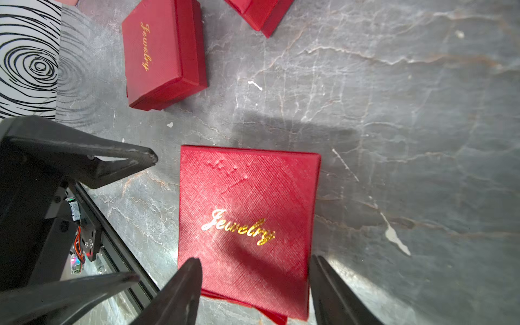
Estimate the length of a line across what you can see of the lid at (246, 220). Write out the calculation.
Real size ≈ 8.3 cm
Edge pixels: (241, 304), (251, 149)
Apparent size = √((251 - 241)² + (304 - 149)²) = 155 px
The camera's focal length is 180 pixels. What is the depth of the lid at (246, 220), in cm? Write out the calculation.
Depth = focal length · real size / apparent size = 180 · 8.3 / 155 = 9.6 cm
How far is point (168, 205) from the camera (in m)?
0.21
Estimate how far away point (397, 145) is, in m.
0.10
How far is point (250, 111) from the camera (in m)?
0.15
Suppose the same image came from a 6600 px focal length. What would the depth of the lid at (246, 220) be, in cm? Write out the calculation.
Depth = focal length · real size / apparent size = 6600 · 8.3 / 155 = 353.4 cm
